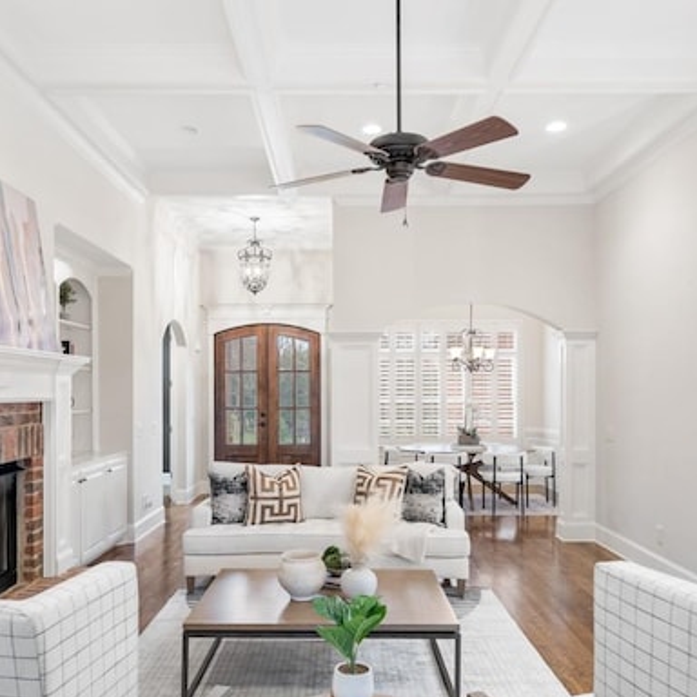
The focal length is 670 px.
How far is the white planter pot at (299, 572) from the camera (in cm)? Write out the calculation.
Opposite edges: (302, 550), (302, 601)
True span ~ 24.6 cm
Span in the image = 601 - 550 = 51 px
Distance = focal length * true span / span in the image = 670 * 24.6 / 51 = 323.2 cm
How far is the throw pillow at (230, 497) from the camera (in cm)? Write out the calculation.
Opposite edges: (226, 475), (226, 524)
True span ~ 35.8 cm
Span in the image = 524 - 475 = 49 px
Distance = focal length * true span / span in the image = 670 * 35.8 / 49 = 489.5 cm
